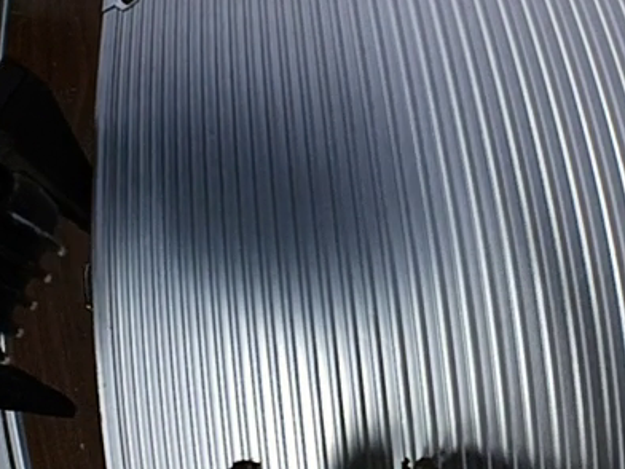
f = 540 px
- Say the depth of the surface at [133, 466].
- 0.133 metres from the camera.
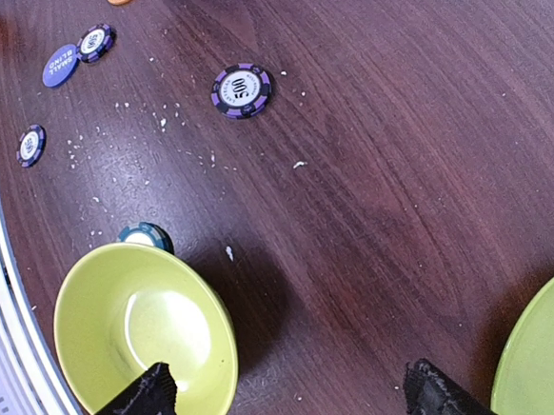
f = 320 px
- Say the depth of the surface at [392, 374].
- 0.170 metres from the camera.
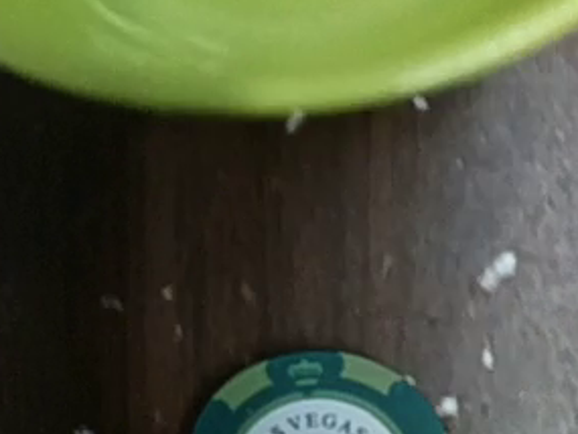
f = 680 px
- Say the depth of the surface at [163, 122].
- 0.109 metres from the camera.
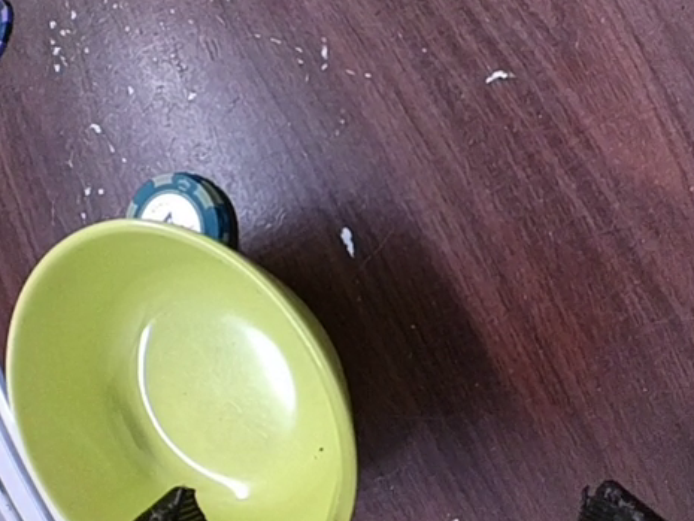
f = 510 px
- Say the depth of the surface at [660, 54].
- 0.128 metres from the camera.
